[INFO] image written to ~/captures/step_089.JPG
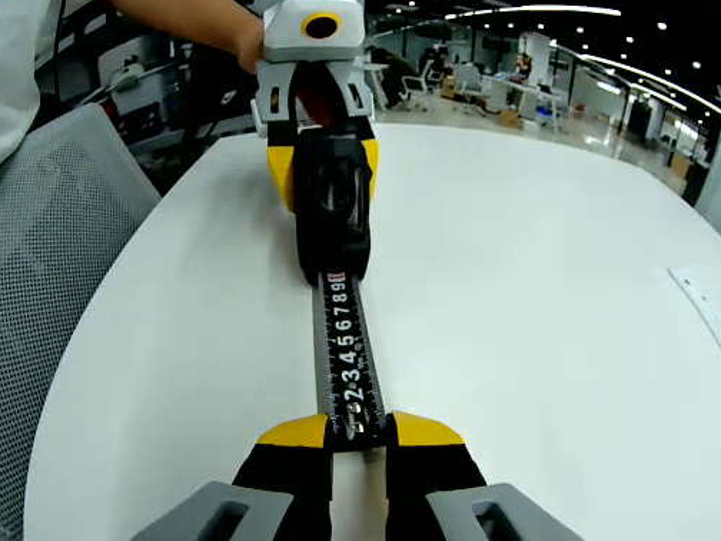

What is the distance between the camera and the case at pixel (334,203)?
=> 0.169m
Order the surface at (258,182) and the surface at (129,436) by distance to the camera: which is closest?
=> the surface at (129,436)
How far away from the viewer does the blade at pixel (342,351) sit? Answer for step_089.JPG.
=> 0.138m
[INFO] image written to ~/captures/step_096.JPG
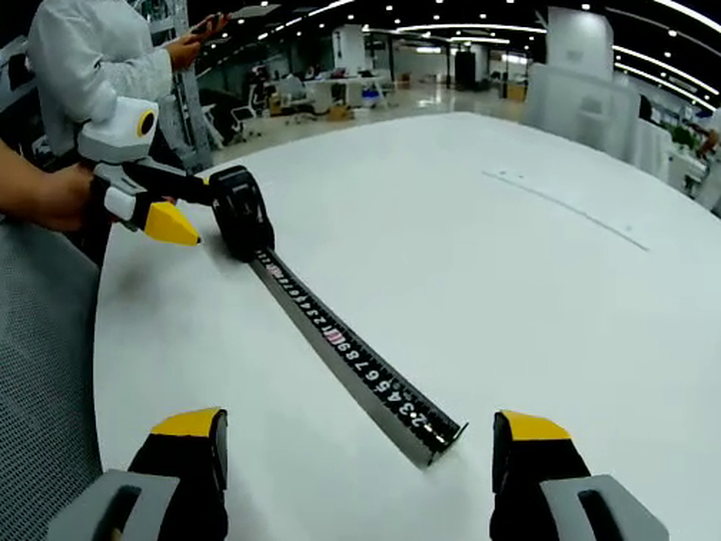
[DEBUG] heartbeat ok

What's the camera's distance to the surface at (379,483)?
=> 0.130m
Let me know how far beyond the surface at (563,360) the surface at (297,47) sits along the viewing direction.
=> 4.495m
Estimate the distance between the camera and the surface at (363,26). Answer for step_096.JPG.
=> 4.528m
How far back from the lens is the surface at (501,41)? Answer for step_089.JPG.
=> 4.013m
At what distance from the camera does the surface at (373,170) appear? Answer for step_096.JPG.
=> 0.445m
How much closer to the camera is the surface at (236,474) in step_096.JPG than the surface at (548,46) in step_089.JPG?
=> 3.416m
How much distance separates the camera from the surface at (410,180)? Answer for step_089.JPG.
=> 0.305m
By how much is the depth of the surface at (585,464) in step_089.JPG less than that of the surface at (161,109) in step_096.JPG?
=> 0.837m
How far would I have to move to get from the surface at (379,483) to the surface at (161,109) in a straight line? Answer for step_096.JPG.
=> 1.404m
